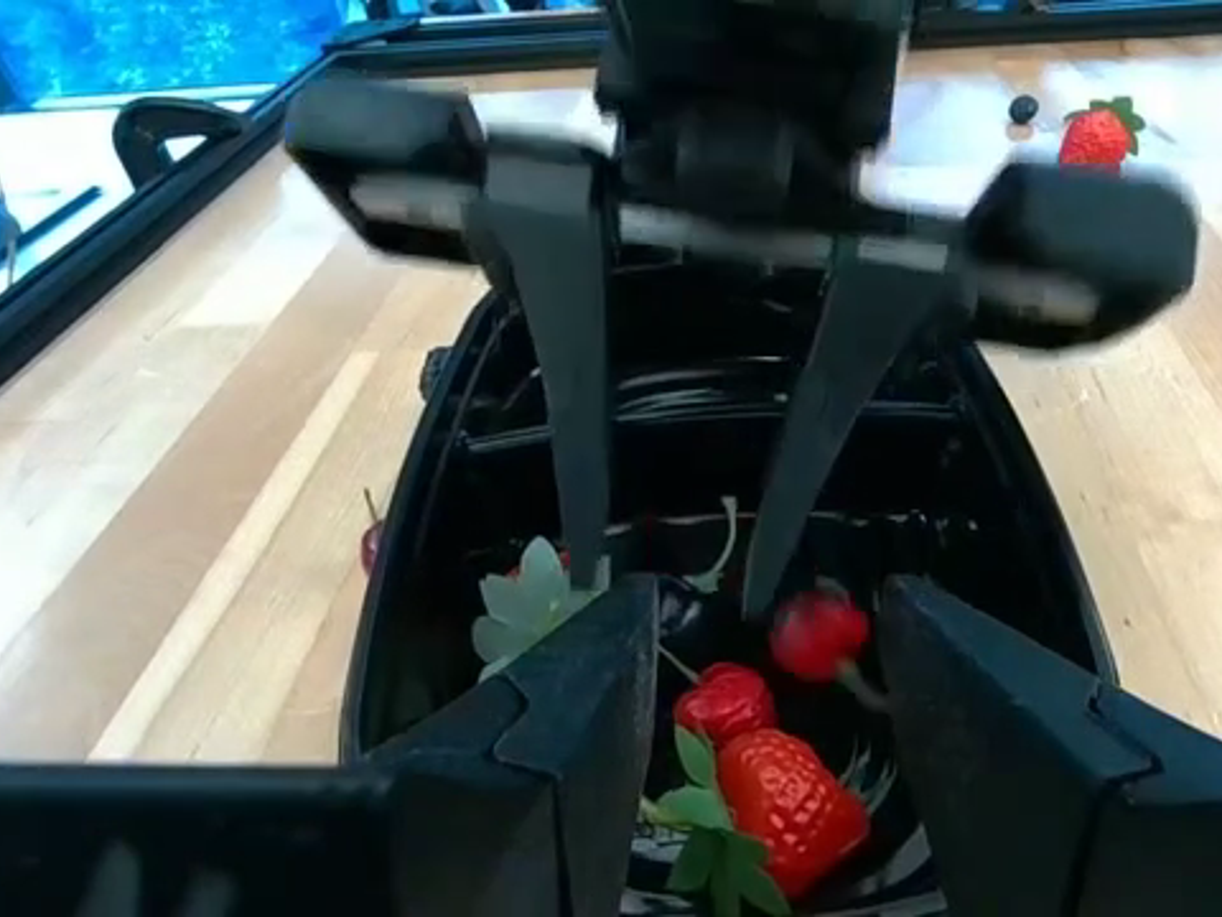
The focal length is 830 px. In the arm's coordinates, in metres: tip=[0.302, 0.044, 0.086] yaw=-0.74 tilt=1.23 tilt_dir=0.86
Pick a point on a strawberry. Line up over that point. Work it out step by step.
Strawberry: pixel (1103, 128)
Going straight down, the gripper lands at: (781, 861)
Error right in the picture ~ 0.183 m
Error up in the picture ~ 0.343 m
Picture right, in the arm's axes = (cos(yaw), sin(yaw)) = (cos(-0.74), sin(-0.74)) = (0.738, -0.674)
Picture up, in the arm's axes = (-sin(yaw), cos(yaw)) = (0.674, 0.738)
Move = error right * picture right + error up * picture up = 0.183 * (0.738, -0.674) + 0.343 * (0.674, 0.738) = (0.366, 0.130) m
Goal = tip + move = (0.302, 0.044) + (0.366, 0.130) = (0.668, 0.174) m
Distance to move = sqrt(0.366**2 + 0.130**2) = 0.388 m
Already lined up (within 0.02 m)? 0.388 >= 0.02, so no
